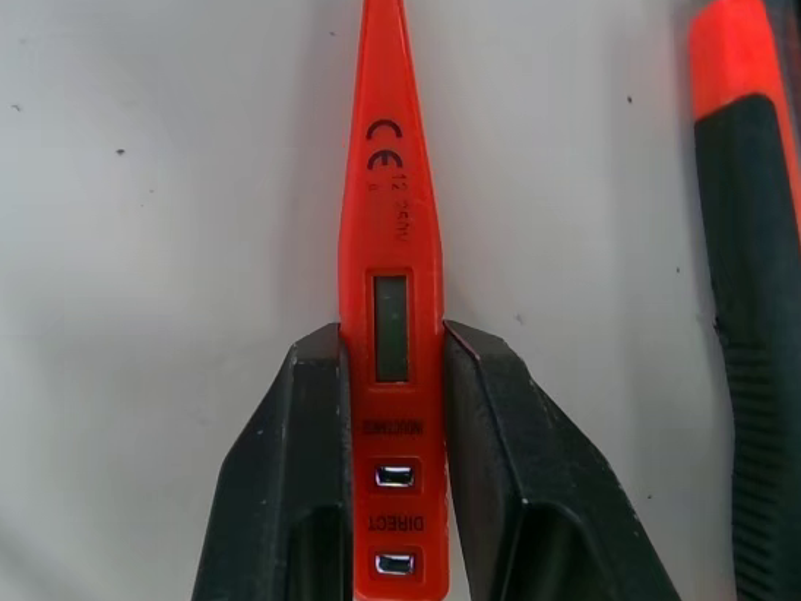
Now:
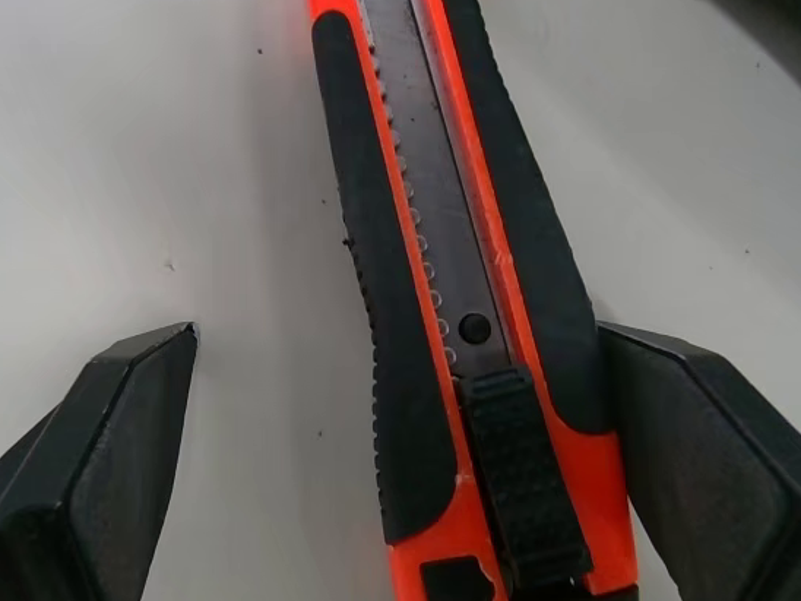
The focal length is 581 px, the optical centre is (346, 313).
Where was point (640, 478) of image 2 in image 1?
on the gripper
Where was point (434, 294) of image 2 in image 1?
out of view
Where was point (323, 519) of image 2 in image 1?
hidden
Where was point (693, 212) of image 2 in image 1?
out of view
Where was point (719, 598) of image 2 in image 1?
on the gripper
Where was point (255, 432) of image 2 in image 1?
hidden
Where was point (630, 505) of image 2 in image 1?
on the gripper
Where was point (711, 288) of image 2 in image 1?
out of view
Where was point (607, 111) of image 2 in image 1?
out of view
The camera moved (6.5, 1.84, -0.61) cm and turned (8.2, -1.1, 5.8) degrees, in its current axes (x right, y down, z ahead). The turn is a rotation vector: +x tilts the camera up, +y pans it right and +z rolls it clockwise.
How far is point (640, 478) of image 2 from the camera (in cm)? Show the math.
In image 1: it moves with the camera, so can't triangulate
Depth: about 8.2 cm
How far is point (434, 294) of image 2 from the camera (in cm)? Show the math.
In image 1: out of view, so can't triangulate
Depth: about 8.7 cm
